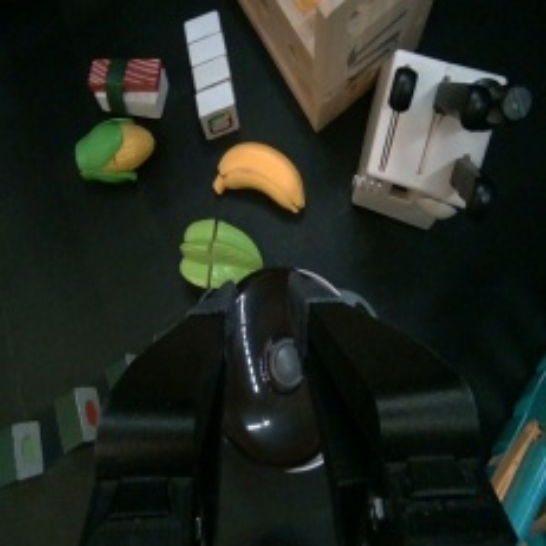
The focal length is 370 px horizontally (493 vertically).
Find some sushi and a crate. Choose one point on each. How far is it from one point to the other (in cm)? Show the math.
Sushi: at (126, 83), depth ≈ 36.9 cm
Crate: at (332, 20), depth ≈ 26.3 cm
Offset in the image plane ≈ 18.0 cm
Depth offset = 36.9 - 26.3 = 10.6 cm
Distance = √(offset in the image plane² + depth offset²) = √(18.0² + 10.6²) = 20.9 cm
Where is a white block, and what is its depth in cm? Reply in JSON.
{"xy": [209, 72], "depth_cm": 37.4}
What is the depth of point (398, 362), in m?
0.082
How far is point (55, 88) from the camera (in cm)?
43.8
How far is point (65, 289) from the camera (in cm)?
38.3
